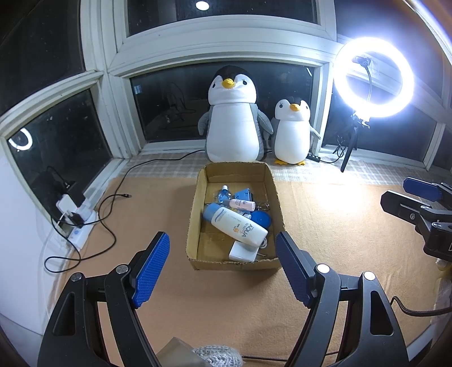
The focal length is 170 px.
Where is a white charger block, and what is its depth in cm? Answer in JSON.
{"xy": [242, 252], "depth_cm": 29.7}
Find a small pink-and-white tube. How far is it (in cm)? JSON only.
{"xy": [242, 204], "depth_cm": 36.7}
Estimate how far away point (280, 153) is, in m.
0.512
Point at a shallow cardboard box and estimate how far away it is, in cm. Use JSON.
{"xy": [195, 203], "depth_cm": 35.8}
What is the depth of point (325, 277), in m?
0.062
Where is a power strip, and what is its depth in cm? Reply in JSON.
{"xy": [81, 234], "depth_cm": 33.4}
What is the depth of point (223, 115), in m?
0.443
